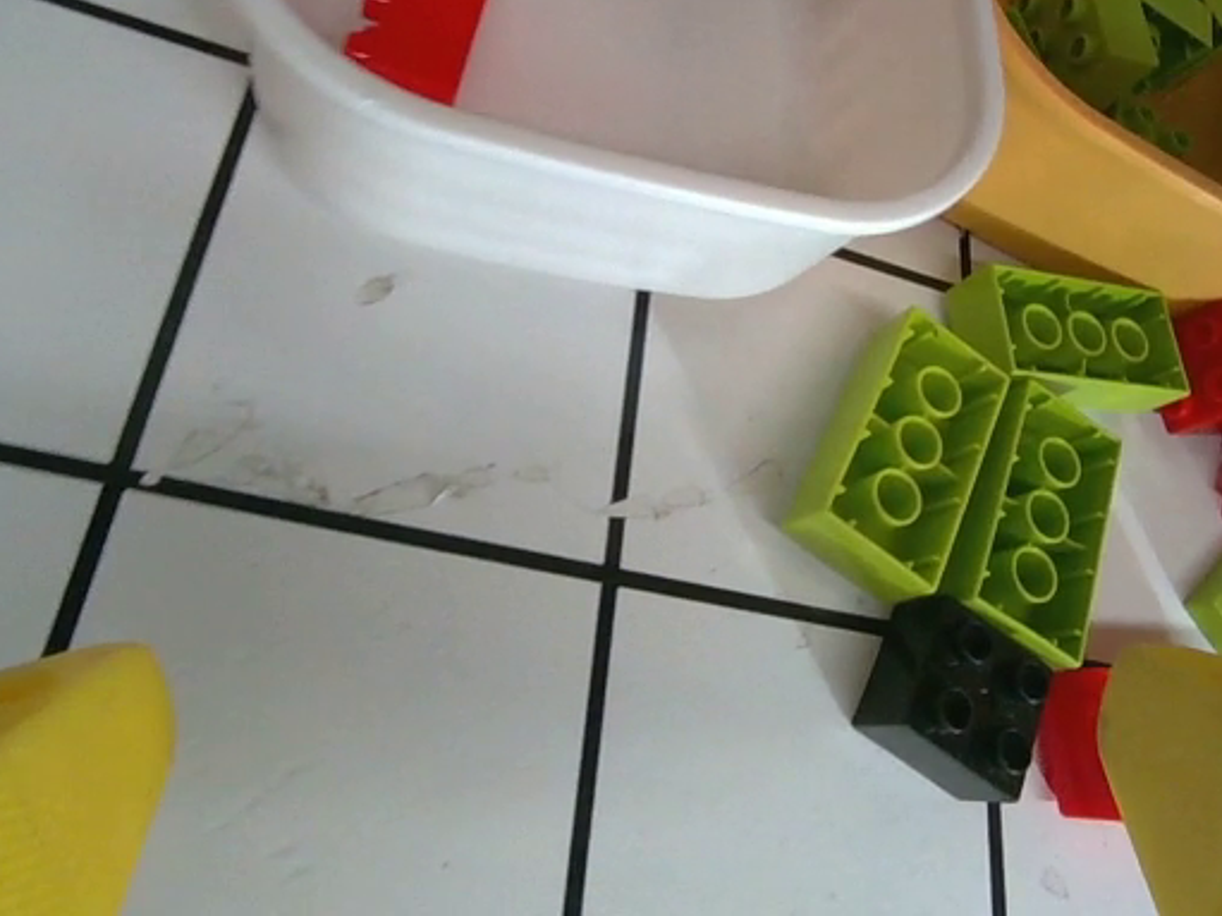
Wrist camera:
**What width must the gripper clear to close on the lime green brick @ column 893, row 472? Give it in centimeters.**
About 3.5 centimeters

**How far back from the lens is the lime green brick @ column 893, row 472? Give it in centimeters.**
About 21.4 centimeters

